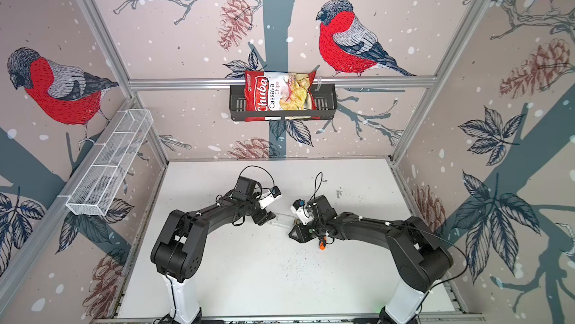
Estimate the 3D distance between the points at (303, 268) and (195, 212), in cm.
49.6
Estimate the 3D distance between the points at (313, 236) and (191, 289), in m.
0.427
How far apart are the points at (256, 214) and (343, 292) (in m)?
0.403
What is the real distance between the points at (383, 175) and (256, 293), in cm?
80.9
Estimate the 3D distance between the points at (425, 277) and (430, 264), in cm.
3.1
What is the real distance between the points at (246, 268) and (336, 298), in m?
0.329
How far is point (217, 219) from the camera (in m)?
0.614
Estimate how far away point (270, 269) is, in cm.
87.7
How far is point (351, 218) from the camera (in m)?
0.675
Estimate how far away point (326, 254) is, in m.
0.919
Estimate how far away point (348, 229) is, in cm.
65.4
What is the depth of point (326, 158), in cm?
128.3
